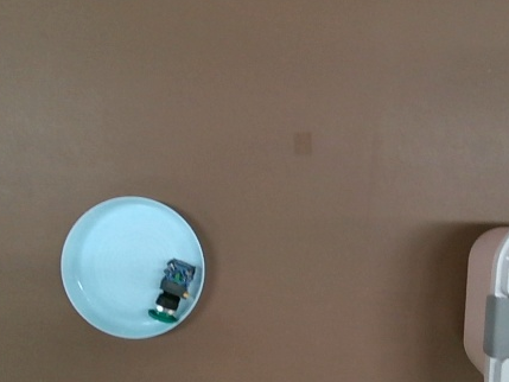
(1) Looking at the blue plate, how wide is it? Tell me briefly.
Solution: Best guess: 188 mm.
